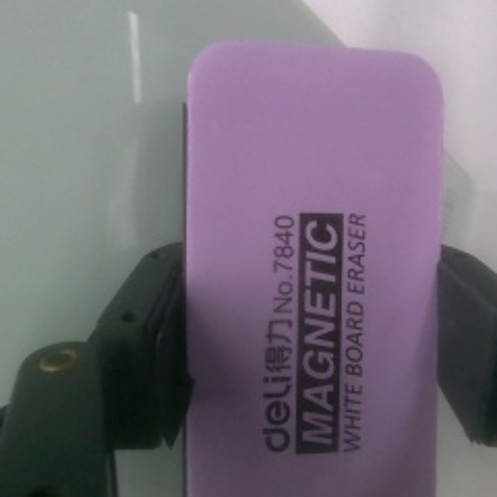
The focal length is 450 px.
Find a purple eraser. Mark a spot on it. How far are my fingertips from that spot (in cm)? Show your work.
Where the fingertips would meet: pixel (301, 274), depth ≈ 11.2 cm
Purple eraser: pixel (313, 245), depth ≈ 7.8 cm
Forward = object depth - fingertip depth = 7.8 - 11.2 = -3.4 cm
Right of the fingertips ≈ -0.1 cm
Down from the fingertips ≈ -0.7 cm
Total distance = sqrt(forward^2 + right^2 + down^2) = sqrt((-3.4)^2 + (-0.1)^2 + (-0.7)^2) = 3.5 cm
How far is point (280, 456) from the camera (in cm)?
7.6
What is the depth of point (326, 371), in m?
0.078
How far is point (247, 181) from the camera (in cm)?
7.8
